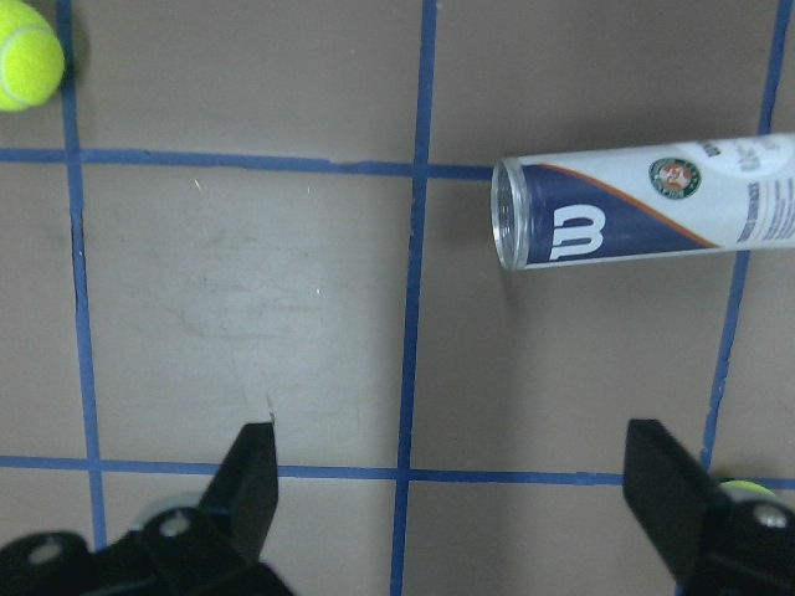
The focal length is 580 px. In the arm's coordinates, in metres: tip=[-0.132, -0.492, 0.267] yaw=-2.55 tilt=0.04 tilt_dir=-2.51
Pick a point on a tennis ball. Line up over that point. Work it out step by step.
Tennis ball: pixel (31, 55)
Where the gripper would land: (415, 274)
Gap right in the picture ≈ -0.227 m
Gap up in the picture ≈ 0.146 m
Picture right, in the arm's axes = (cos(yaw), sin(yaw)) = (cos(-2.55), sin(-2.55)) = (-0.830, -0.558)
Picture up, in the arm's axes = (-sin(yaw), cos(yaw)) = (0.558, -0.830)
Move = gap right · picture right + gap up · picture up = -0.227 · (-0.830, -0.558) + 0.146 · (0.558, -0.830) = (0.270, 0.005) m
Goal = tip + move = (-0.132, -0.492) + (0.270, 0.005) = (0.138, -0.487) m
Distance to move = √(0.270² + 0.005²) = 0.270 m
Lined up already (within 0.02 m)? 0.270 ≥ 0.02, so no
